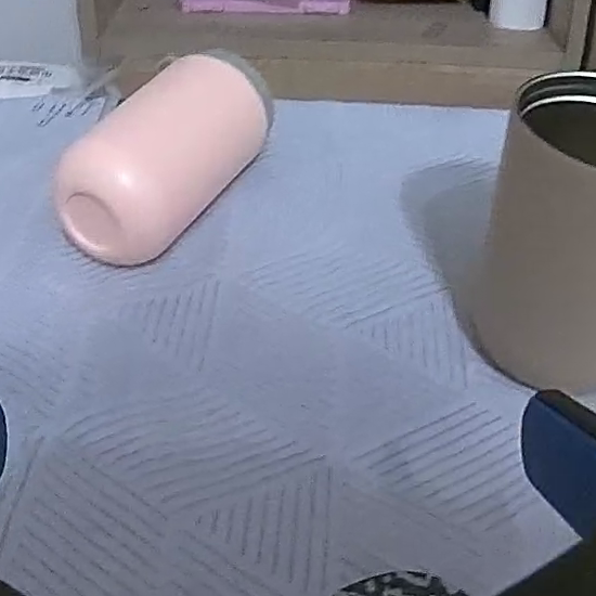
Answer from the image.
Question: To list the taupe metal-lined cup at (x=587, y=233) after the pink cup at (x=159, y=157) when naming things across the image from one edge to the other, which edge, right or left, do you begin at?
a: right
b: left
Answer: b

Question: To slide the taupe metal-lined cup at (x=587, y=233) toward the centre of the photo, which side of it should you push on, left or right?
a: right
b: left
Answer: a

